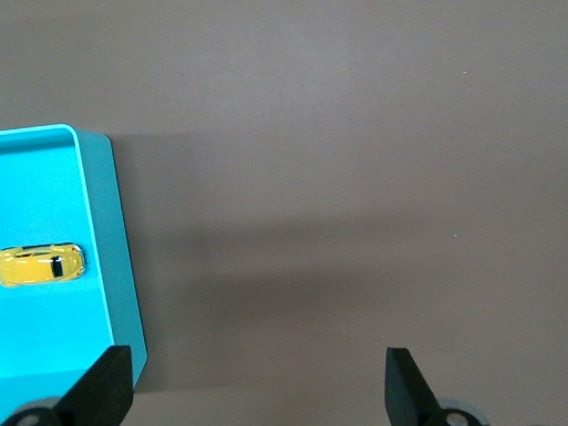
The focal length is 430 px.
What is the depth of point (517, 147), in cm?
51.6
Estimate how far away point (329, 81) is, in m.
0.505
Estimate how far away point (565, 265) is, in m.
0.536
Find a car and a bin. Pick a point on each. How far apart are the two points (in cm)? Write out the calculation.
Car: at (40, 267), depth ≈ 49.2 cm
Bin: at (113, 242), depth ≈ 46.3 cm
Difference in the image plane ≈ 10.2 cm
Depth difference = 49.2 − 46.3 = 2.9 cm
Distance = √(difference in the image plane² + depth difference²) = √(10.2² + 2.9²) = 10.6 cm
